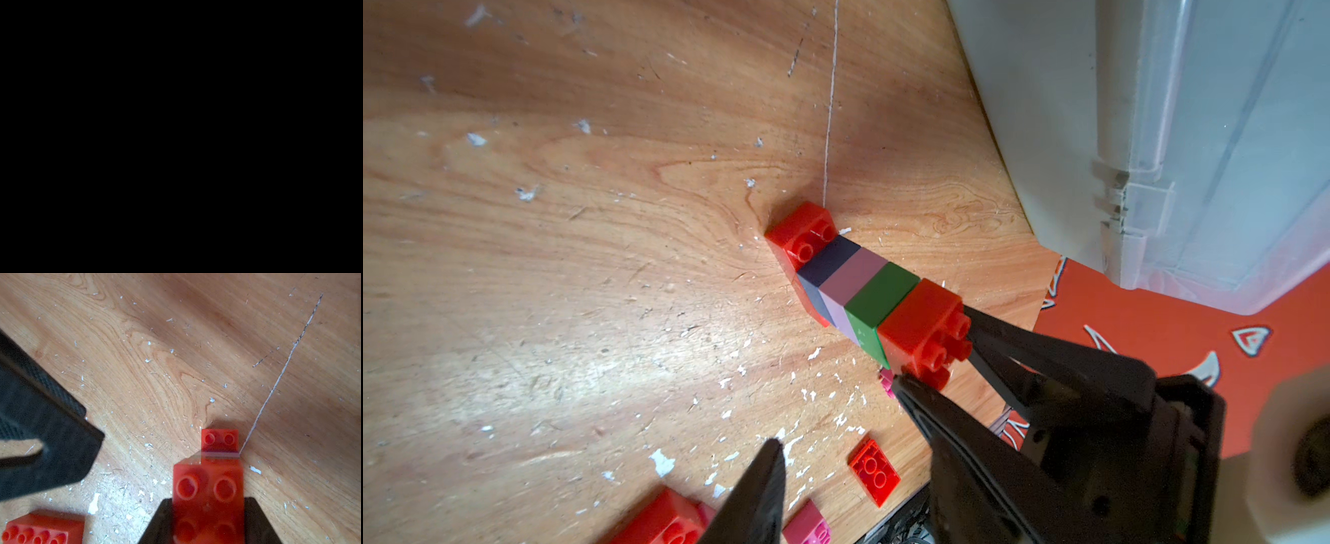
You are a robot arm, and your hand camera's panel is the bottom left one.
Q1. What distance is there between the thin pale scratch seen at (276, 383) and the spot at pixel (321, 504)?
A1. 10.5cm

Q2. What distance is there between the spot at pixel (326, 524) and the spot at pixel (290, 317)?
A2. 17.7cm

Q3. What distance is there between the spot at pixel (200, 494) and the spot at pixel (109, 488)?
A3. 15.0cm

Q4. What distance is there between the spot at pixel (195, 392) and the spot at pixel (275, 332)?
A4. 9.6cm

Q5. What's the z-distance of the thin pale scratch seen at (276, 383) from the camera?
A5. 17.2cm

